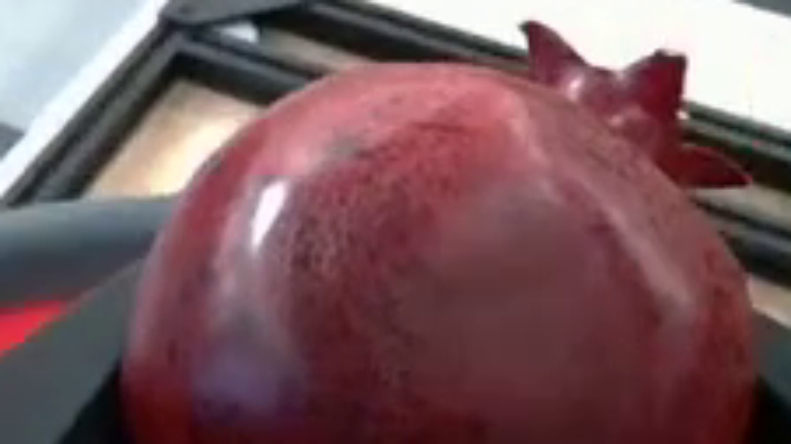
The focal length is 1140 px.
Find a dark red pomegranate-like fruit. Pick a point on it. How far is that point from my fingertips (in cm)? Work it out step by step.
Where the fingertips would meet: at (417, 339), depth ≈ 11.0 cm
Dark red pomegranate-like fruit: at (439, 375), depth ≈ 7.2 cm
Ahead = object depth - fingertip depth = 7.2 - 11.0 = -3.8 cm
Right of the fingertips ≈ -0.2 cm
Down from the fingertips ≈ -0.4 cm
Distance = √(ahead² + right² + down²) = √((-3.8)² + (-0.2)² + (-0.4)²) = 3.8 cm
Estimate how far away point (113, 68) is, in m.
0.527
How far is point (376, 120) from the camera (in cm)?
8.2
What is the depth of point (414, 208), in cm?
7.6
